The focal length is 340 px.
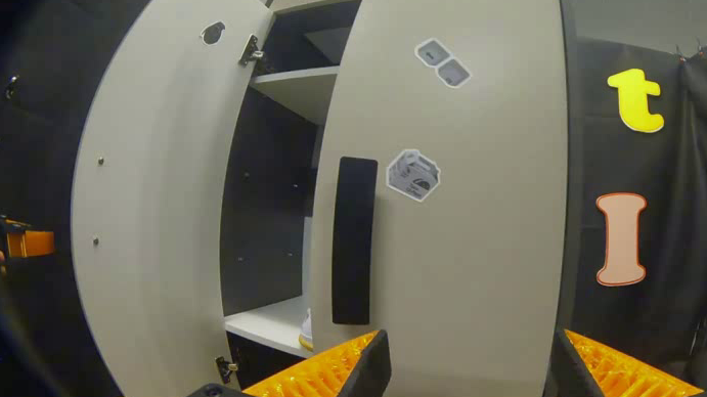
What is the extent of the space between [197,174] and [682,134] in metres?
1.28

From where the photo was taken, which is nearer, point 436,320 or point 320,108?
point 436,320

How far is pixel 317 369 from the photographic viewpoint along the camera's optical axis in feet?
0.37

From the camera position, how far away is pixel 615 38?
0.78 m

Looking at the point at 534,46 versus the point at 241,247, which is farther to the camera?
the point at 241,247

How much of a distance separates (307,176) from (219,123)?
0.967ft

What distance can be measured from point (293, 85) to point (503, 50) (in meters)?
0.36

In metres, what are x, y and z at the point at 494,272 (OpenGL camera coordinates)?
(0.133, -0.083, -0.288)

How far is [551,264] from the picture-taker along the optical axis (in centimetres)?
27.2

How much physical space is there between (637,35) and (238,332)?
61.98 inches

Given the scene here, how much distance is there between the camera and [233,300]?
0.53 metres

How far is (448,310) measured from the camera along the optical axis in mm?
297

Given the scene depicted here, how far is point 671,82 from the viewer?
0.65 metres

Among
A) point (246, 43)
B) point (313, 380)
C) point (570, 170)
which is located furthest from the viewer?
point (246, 43)

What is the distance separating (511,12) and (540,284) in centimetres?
36.9

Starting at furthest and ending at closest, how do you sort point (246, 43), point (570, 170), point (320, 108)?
point (320, 108)
point (246, 43)
point (570, 170)

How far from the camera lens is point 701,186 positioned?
1.767 feet

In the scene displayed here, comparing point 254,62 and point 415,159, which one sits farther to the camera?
point 254,62

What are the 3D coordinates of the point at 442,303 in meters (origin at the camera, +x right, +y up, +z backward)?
(0.082, -0.118, -0.299)

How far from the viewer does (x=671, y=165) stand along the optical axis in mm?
629

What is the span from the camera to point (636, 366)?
6.8 centimetres

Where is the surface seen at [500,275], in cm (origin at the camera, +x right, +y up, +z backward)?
(13.9, -8.7, -28.6)

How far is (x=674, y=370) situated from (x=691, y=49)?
1318 millimetres
